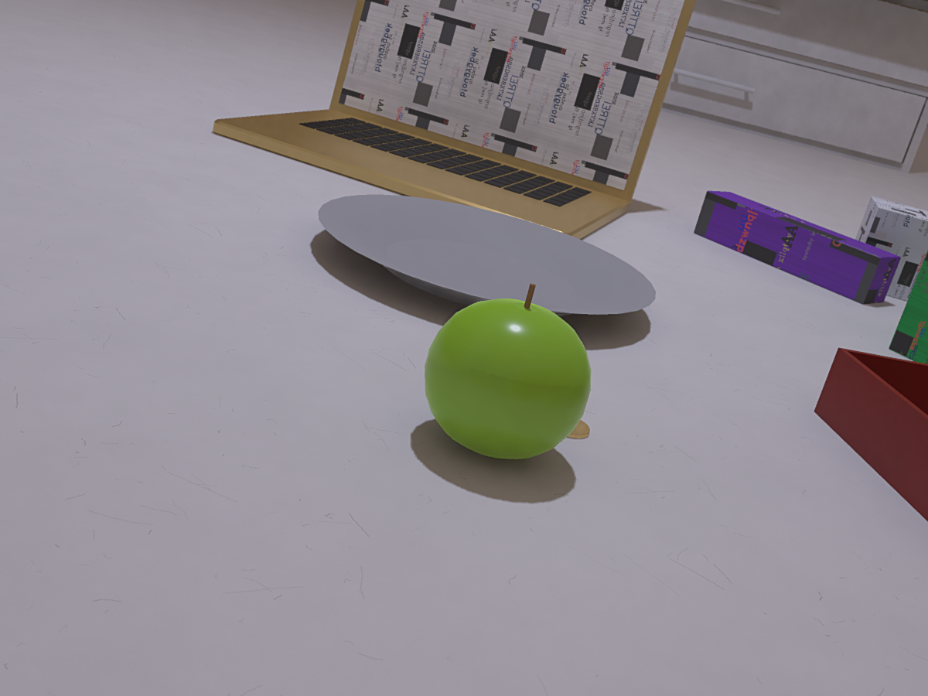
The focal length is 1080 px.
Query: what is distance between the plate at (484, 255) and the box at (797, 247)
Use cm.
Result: 34.6 centimetres
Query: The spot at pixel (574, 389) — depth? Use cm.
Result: 43.7 centimetres
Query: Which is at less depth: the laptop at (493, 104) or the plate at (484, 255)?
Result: the plate
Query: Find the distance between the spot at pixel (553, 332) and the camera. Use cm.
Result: 43.8 centimetres
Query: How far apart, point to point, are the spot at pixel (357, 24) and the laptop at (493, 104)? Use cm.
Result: 17.0 centimetres
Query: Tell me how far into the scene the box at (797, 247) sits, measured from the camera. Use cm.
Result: 95.4 centimetres
